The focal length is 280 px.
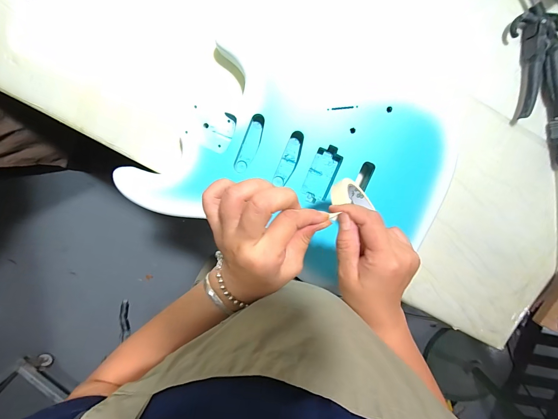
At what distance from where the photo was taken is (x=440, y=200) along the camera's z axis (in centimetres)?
41.4

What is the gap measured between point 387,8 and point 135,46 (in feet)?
1.328

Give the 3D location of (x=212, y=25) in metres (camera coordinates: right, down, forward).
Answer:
(-0.103, -0.283, 0.433)

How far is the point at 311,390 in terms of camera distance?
0.540ft

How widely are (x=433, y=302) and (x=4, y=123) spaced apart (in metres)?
0.877

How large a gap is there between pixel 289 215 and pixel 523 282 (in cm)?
48.9

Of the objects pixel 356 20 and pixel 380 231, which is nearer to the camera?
pixel 380 231

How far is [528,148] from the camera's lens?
443mm

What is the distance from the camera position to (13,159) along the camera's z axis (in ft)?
2.077

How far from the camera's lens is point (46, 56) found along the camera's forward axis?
0.410m

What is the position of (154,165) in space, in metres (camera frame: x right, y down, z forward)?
(-0.192, -0.069, 0.434)

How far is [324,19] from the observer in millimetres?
487

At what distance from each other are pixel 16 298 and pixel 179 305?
1.579 meters

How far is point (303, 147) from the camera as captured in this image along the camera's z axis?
41.6 centimetres

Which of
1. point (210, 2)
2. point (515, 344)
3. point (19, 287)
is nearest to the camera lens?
point (210, 2)

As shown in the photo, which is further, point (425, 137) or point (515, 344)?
point (515, 344)

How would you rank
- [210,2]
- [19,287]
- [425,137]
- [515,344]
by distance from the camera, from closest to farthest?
[425,137], [210,2], [515,344], [19,287]

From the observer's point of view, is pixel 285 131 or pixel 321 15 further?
pixel 321 15

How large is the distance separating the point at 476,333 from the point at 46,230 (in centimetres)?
158.9

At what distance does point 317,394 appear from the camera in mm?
164

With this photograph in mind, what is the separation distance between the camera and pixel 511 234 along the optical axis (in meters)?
0.465

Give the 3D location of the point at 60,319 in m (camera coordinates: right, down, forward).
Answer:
(-1.007, 0.508, 1.297)

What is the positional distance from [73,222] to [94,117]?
104.0cm
